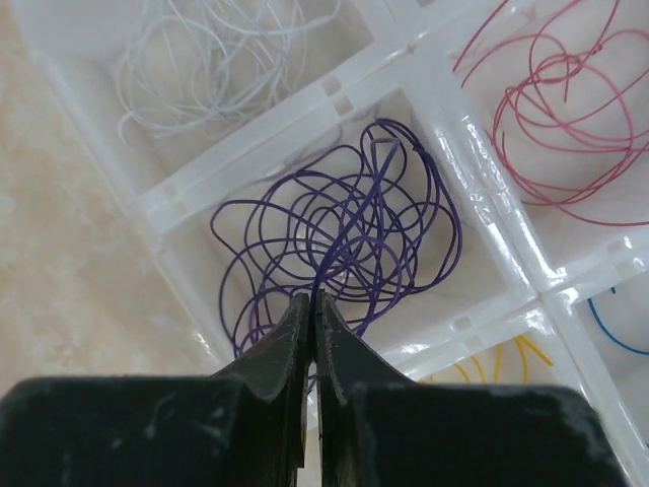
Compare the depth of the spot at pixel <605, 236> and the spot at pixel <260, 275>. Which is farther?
the spot at pixel <260, 275>
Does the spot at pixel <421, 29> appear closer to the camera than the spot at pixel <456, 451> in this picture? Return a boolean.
false
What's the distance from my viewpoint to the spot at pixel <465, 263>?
around 7.9 inches
